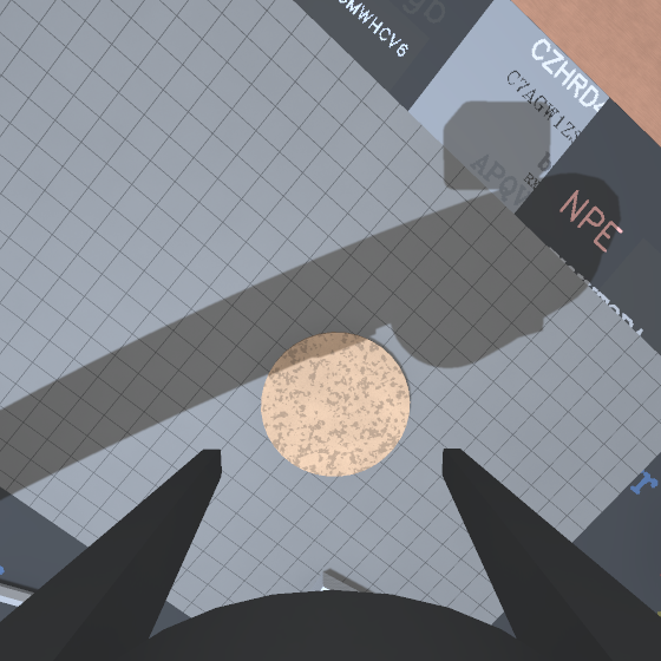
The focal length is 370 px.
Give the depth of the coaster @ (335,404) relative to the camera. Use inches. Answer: About 8.7 inches from the camera.
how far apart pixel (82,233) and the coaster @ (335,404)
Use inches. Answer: About 6.7 inches.
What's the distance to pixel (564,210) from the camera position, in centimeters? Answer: Estimated at 21.5 centimeters.
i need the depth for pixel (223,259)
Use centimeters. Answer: I'd say 21.0 centimeters.
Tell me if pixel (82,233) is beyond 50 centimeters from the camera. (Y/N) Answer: N
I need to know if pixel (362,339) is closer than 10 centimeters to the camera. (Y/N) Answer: N
